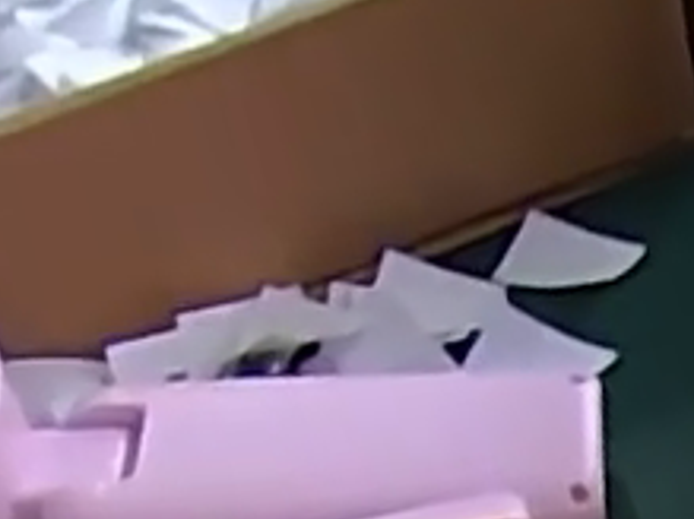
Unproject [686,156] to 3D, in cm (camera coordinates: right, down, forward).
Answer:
(8.1, -2.5, 42.2)

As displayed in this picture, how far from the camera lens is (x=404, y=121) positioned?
39.8 cm

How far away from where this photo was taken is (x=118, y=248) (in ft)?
1.299

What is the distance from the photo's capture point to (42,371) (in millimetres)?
404

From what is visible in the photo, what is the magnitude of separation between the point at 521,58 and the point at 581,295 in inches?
2.15

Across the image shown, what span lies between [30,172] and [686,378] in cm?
14.9

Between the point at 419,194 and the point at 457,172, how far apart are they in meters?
0.010

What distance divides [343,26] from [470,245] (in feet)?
0.229

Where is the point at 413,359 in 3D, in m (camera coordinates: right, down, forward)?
(0.015, 0.022, 0.390)

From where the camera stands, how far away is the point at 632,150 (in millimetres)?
422

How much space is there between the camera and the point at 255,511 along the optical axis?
13.77 inches

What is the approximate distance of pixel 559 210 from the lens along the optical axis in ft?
1.367

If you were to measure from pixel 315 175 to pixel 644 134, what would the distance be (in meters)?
0.081

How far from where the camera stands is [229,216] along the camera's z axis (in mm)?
399

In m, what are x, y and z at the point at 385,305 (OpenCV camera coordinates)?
(0.009, 0.010, 0.400)

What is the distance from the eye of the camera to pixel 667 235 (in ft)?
1.345

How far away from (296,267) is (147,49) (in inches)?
2.56

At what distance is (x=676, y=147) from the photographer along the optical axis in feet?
1.381
